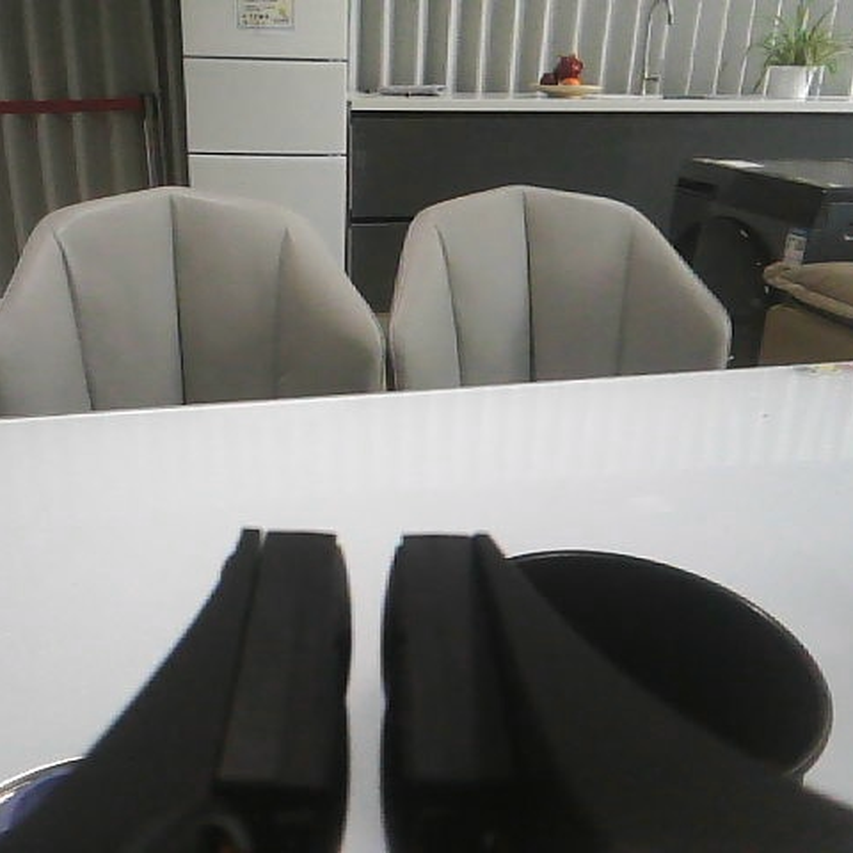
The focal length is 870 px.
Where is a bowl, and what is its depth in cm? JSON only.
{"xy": [699, 647], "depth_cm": 43.3}
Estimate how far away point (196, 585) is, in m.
0.589
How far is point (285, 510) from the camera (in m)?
0.687
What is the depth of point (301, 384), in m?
1.131
